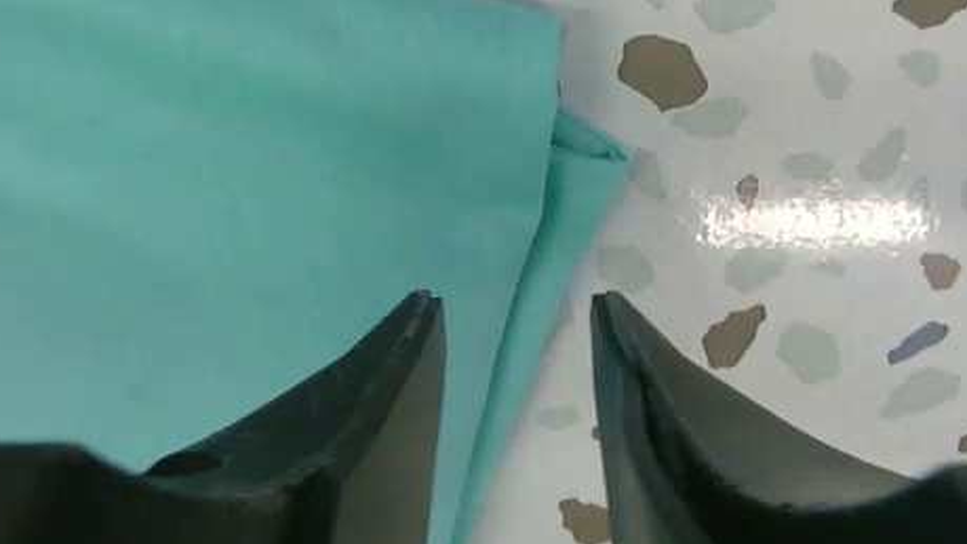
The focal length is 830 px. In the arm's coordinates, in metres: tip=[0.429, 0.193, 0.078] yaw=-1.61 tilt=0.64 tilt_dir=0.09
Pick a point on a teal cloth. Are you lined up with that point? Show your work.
Teal cloth: pixel (148, 157)
Spot straight below the gripper: (534, 244)
Offset right in the image ≈ -0.089 m
Offset up in the image ≈ 0.020 m
Image right, in the arm's axes = (cos(yaw), sin(yaw)) = (cos(-1.61), sin(-1.61)) = (-0.039, -0.999)
Image up, in the arm's axes = (-sin(yaw), cos(yaw)) = (0.999, -0.039)
Move = offset right × image right + offset up × image up = -0.089 × (-0.039, -0.999) + 0.020 × (0.999, -0.039) = (0.023, 0.088) m
Goal = tip + move = (0.429, 0.193) + (0.023, 0.088) = (0.452, 0.281) m
Length of the move = √(0.023² + 0.088²) = 0.091 m
Lined up (within 0.02 m)? 0.091 ≥ 0.02, so no
